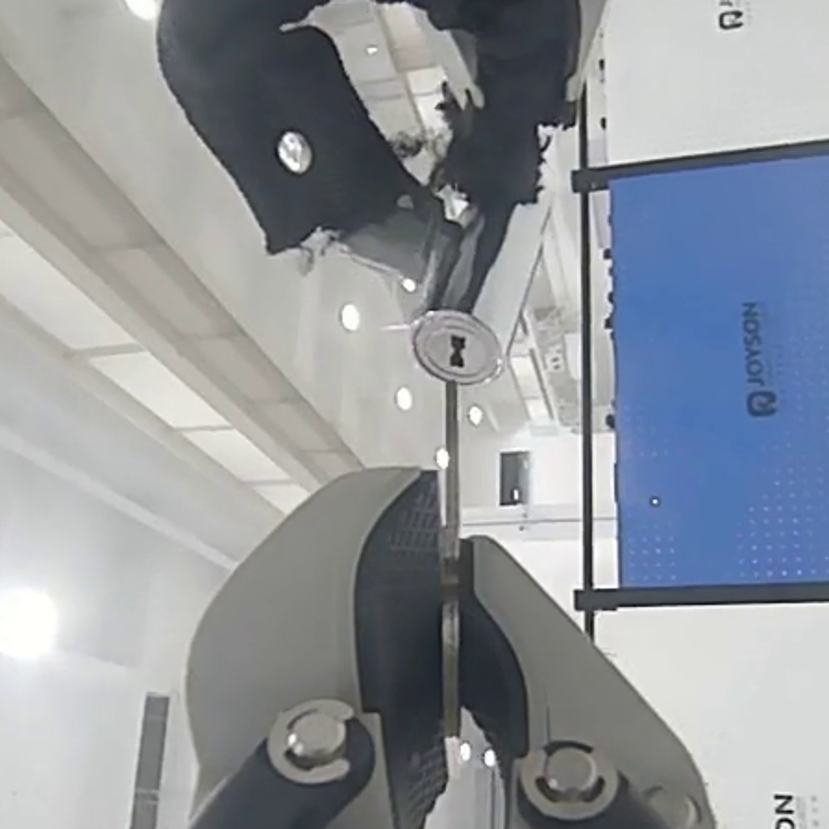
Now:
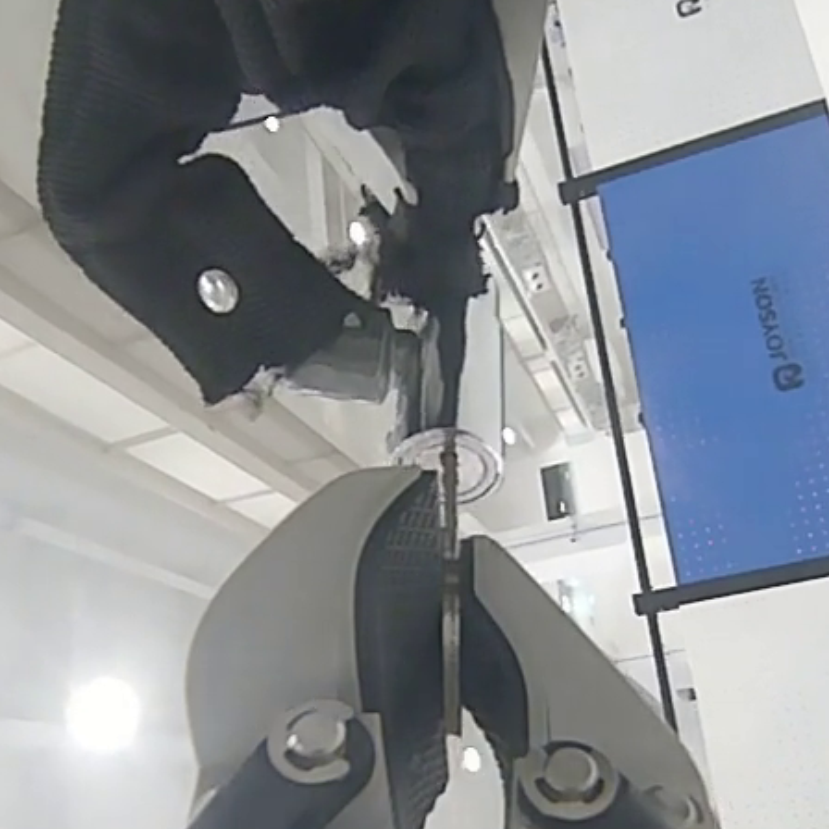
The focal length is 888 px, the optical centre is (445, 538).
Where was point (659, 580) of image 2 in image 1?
[603, 580]
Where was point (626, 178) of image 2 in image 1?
[640, 178]
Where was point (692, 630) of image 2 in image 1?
[629, 633]
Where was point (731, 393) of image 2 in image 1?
[705, 410]
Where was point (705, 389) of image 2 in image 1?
[680, 402]
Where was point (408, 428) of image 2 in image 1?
moved
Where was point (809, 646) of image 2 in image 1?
[735, 668]
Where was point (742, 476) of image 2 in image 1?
[701, 493]
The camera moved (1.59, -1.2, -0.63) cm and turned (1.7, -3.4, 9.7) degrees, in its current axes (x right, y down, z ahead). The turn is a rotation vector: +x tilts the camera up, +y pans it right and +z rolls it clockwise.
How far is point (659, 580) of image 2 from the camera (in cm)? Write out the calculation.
Match in image 1: (603, 580)
Lens distortion: small
Corrected for the turn = (603, 580) rotated by (-1.7, 3.4, -9.7) degrees = (665, 575)
Disparity in x = 665 - 659 = 6 px, too small to triangulate
Depth ≈ 281.9 cm
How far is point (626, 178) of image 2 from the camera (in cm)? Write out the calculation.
Match in image 1: (640, 178)
Lens distortion: small
Corrected for the turn = (640, 178) rotated by (-1.7, 3.4, -9.7) degrees = (631, 172)
Disparity in y = 172 - 178 = -6 px, too small to triangulate
Depth ≈ 304.7 cm
